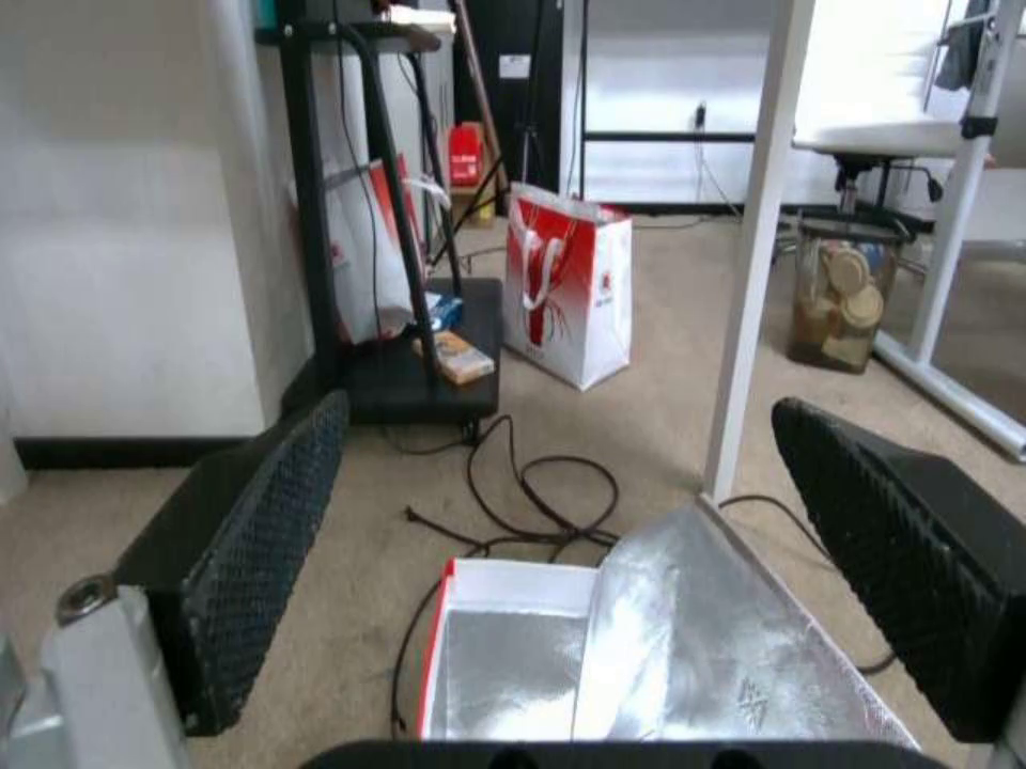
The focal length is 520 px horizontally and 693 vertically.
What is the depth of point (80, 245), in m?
0.829
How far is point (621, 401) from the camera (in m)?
1.191
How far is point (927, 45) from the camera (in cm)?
180.6
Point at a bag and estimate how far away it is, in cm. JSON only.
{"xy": [568, 247], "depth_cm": 117.3}
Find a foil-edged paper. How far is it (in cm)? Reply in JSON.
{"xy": [714, 637], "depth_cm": 34.4}
